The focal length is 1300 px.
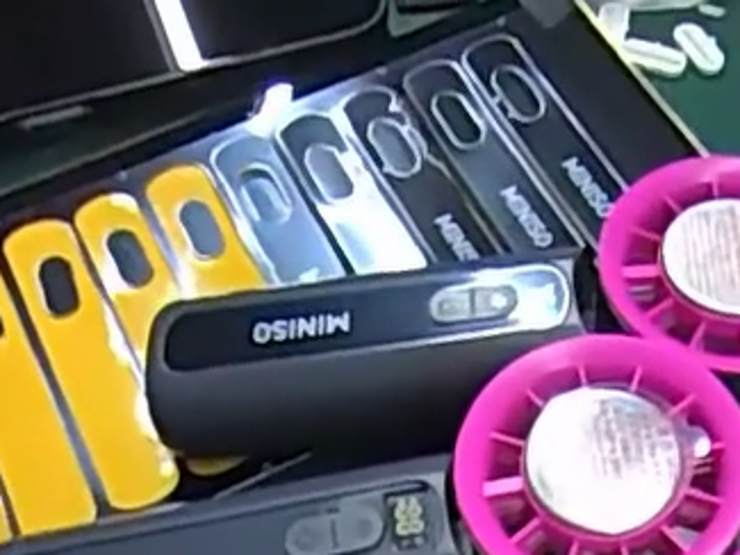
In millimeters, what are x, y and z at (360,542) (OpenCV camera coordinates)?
(-1, 52, 256)

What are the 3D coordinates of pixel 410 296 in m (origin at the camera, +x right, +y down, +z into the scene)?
(0.010, 0.004, 0.290)

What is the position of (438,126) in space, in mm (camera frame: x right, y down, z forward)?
(20, -43, 368)

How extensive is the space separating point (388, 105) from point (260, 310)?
0.10m

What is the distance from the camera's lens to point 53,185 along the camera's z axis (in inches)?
14.55

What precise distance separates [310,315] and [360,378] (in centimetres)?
1.8

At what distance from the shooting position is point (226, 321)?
29.8 cm

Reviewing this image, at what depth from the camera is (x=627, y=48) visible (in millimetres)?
387

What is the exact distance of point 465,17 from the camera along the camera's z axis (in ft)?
1.28

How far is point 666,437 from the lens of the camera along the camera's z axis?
247 mm

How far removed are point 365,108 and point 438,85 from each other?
0.02m

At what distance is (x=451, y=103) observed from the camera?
371 mm

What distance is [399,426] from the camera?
0.29 m

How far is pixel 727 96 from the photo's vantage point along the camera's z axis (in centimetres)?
38.0

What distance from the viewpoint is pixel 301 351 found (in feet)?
0.95
